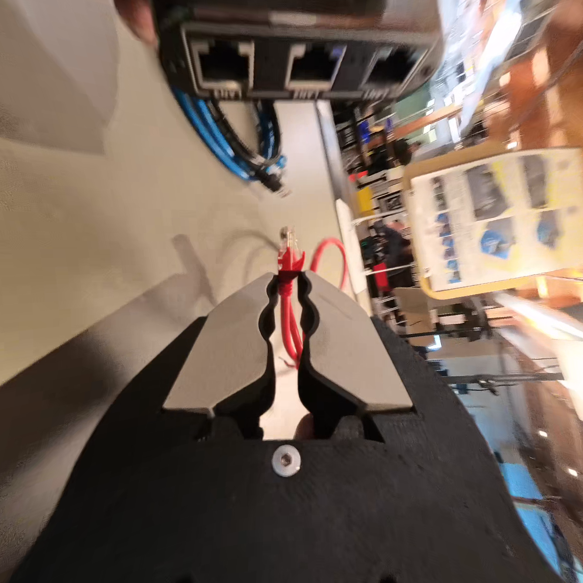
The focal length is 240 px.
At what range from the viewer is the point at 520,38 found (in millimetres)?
2980

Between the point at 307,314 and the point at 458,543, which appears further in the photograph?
the point at 307,314

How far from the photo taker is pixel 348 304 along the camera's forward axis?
0.102 metres

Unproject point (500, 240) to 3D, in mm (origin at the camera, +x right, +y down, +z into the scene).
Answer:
(480, -117, 562)

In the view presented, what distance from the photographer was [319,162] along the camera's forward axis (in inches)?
19.78

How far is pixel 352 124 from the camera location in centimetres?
374.5

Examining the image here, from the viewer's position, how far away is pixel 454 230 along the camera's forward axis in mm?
582

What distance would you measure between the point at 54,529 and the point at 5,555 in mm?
64

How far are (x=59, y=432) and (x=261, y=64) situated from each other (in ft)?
0.452

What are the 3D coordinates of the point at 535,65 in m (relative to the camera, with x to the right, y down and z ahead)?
(3.942, -3.652, 3.957)

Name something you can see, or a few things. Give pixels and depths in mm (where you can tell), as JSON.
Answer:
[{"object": "switch", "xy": [299, 59], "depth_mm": 68}, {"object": "clear plug", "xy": [288, 236]}, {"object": "counter", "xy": [110, 220], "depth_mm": 119}]

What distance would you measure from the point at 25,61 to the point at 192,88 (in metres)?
0.097

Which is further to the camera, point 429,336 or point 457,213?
point 429,336

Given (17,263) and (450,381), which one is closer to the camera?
(17,263)

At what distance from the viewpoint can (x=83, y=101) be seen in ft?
0.388

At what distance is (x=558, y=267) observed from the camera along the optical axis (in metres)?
0.562

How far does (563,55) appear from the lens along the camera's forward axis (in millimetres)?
3144

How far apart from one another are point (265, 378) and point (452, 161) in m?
0.724
